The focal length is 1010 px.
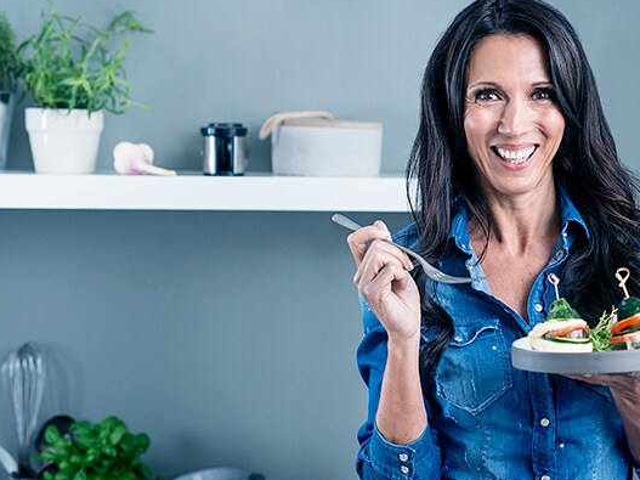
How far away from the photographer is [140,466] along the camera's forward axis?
5.78 feet

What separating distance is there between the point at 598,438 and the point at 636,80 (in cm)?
90

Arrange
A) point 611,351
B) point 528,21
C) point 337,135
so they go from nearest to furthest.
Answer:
1. point 611,351
2. point 528,21
3. point 337,135

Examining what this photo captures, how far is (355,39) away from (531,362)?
3.23 ft

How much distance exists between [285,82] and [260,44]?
8 cm

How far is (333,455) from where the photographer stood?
1881mm

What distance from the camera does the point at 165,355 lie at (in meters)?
1.86

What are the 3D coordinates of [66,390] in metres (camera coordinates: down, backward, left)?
(0.27, -1.86, 0.46)

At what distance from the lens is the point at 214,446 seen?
1.87 meters

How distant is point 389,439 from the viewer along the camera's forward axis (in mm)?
1113

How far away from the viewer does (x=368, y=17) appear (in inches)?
70.8

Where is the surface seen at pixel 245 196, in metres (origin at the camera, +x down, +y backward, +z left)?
(-0.07, -1.62, 0.12)

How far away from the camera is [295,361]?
1864mm

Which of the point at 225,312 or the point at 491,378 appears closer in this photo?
the point at 491,378

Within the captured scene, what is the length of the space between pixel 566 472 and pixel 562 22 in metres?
0.49

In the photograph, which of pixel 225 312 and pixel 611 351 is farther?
pixel 225 312

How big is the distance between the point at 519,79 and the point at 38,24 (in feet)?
3.34

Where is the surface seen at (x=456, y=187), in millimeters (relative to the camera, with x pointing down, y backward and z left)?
(-62, -1189, -161)

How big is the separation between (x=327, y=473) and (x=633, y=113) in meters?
0.87

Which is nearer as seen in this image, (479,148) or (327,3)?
(479,148)

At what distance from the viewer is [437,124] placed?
3.79 feet

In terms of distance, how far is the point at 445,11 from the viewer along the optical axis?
5.91 ft

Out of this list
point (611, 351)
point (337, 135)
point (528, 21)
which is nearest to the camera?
point (611, 351)
